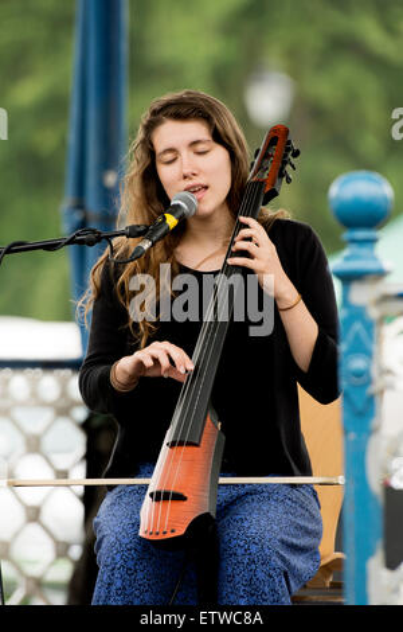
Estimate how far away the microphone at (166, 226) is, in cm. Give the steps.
Edges: (187, 191), (129, 262)
Actual span parallel to the image plane ≈ 19.3 cm
Apparent span = sqrt((187 - 129)^2 + (262 - 191)^2) = 92 px
Focal length ≈ 4160 px
Distance = focal length * actual span / apparent span = 4160 * 19.3 / 92 = 872.7 cm
